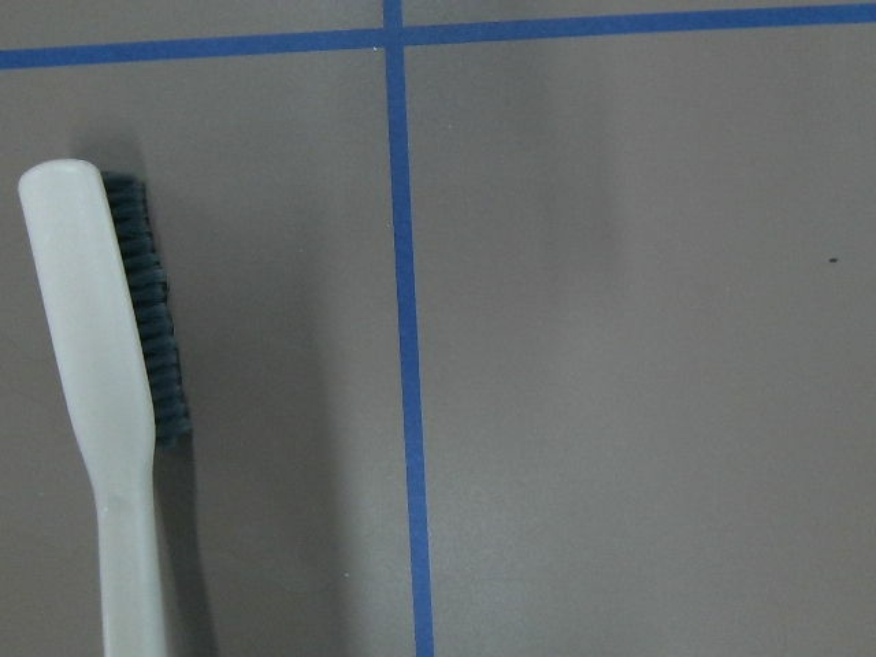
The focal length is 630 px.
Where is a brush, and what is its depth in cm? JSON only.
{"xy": [99, 267], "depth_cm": 29.4}
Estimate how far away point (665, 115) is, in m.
0.34
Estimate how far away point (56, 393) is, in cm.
34.3
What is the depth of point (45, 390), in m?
0.34
